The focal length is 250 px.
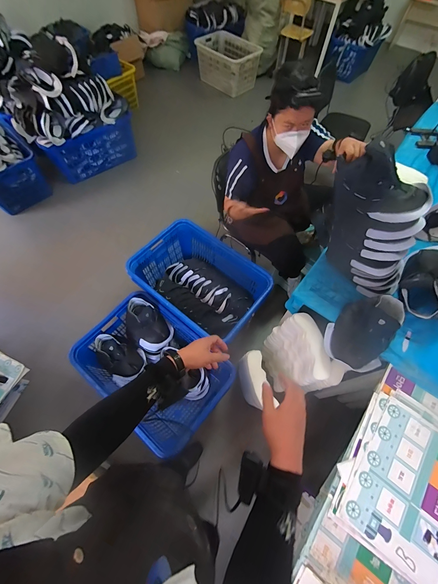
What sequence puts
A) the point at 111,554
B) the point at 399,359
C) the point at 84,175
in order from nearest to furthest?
the point at 111,554, the point at 399,359, the point at 84,175

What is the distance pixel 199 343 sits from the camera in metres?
0.597

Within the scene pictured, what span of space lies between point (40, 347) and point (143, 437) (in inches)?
46.42

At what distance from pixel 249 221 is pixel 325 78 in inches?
65.60

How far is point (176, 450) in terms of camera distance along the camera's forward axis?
3.614ft

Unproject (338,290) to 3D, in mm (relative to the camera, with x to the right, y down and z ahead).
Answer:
(502, -8, 1036)

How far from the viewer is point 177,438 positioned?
4.549 feet

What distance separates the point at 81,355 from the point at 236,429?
3.162 ft

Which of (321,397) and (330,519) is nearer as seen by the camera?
(330,519)

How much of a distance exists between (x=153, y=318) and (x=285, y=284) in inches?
36.56

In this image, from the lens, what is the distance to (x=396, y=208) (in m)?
0.734

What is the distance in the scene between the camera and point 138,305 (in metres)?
1.372

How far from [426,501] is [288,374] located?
2.094 ft

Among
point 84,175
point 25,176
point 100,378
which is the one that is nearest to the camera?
point 100,378

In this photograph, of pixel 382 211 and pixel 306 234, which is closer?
pixel 382 211

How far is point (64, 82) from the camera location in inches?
77.24

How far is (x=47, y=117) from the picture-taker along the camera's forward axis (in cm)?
193.7

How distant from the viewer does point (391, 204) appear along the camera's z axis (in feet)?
2.430

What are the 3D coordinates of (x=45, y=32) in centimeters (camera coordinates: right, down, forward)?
(-129.9, -193.6, 184.1)

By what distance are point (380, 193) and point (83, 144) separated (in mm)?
2440

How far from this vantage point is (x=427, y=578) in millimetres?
648

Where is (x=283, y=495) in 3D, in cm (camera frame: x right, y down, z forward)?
(10.0, 31.3, 38.0)

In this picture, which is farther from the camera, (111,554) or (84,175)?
(84,175)
